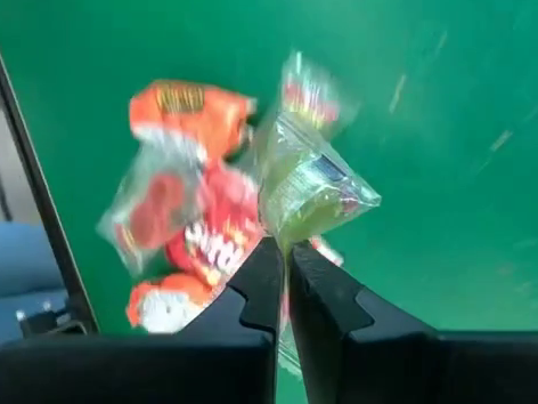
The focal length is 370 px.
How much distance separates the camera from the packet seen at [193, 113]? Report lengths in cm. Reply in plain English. Seen from the camera, the packet seen at [193, 113] lies at a depth of 18.4 centimeters.
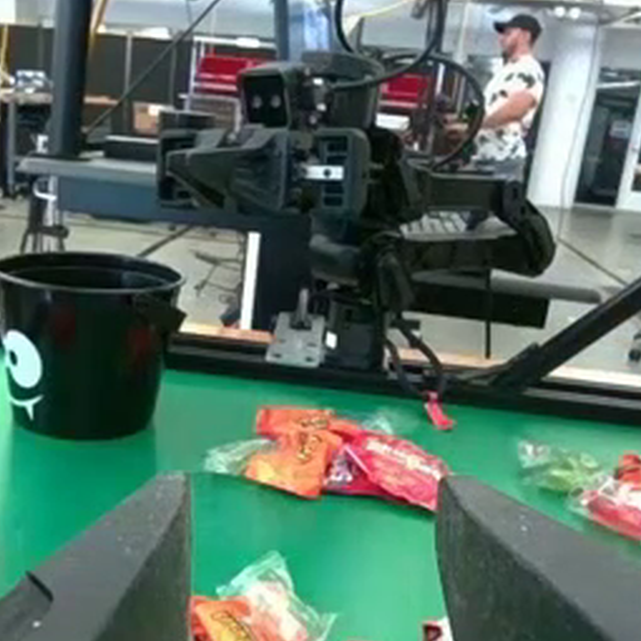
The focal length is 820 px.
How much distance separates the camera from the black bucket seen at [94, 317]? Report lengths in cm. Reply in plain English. Seen from the camera, the black bucket seen at [94, 317] lies at a depth of 56.1 centimeters.
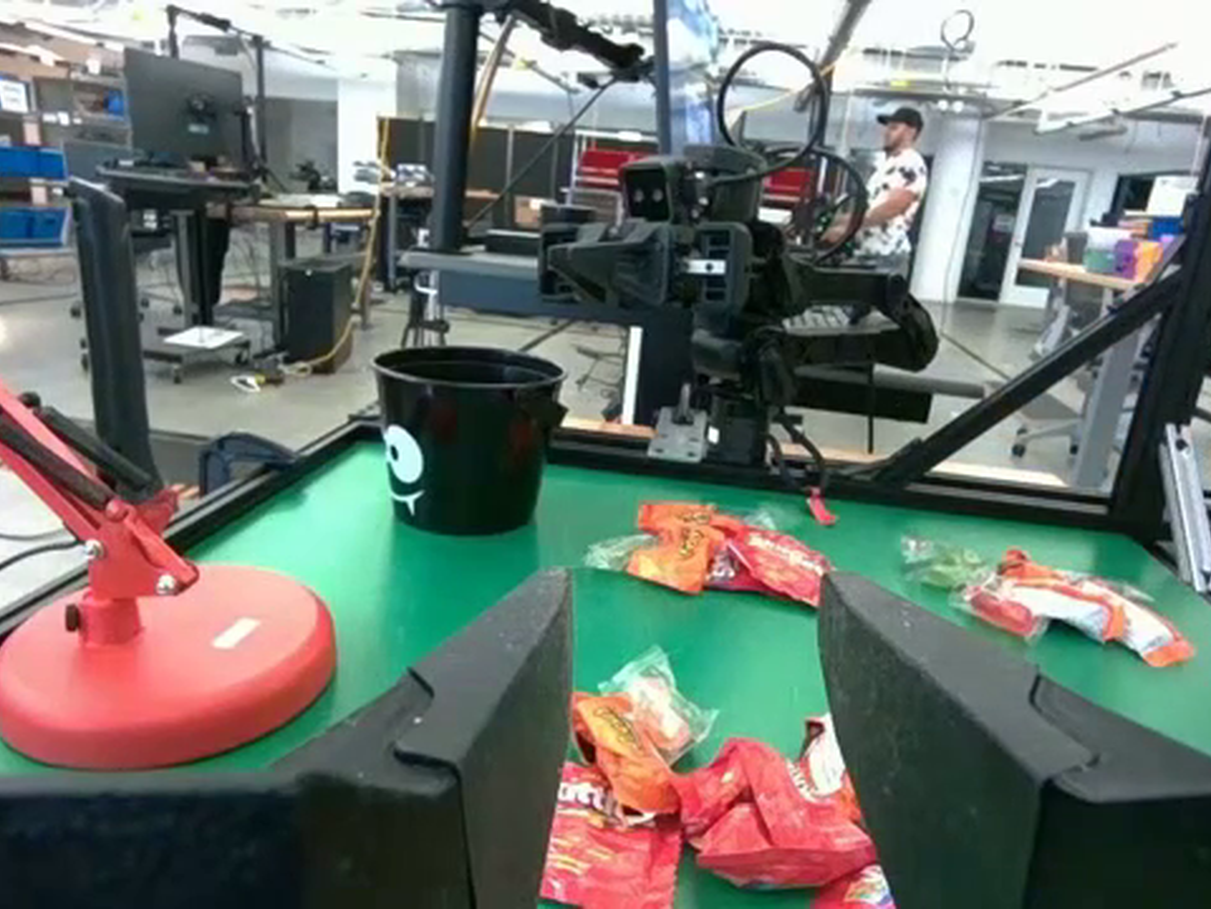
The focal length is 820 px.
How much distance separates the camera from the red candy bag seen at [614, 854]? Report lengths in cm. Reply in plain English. Seen from the camera, the red candy bag seen at [614, 854] lies at a depth of 30.9 centimeters.
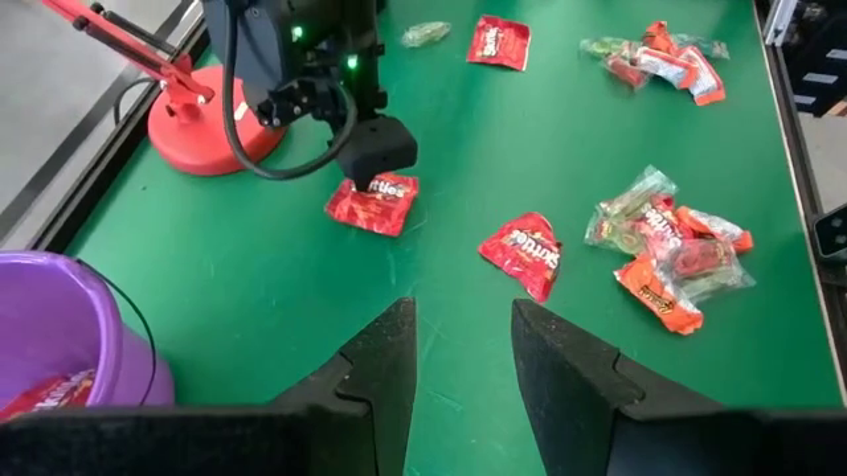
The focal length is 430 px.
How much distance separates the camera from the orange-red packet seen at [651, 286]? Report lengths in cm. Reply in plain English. Seen from the camera, the orange-red packet seen at [651, 286] lies at a depth of 38.0 centimeters.
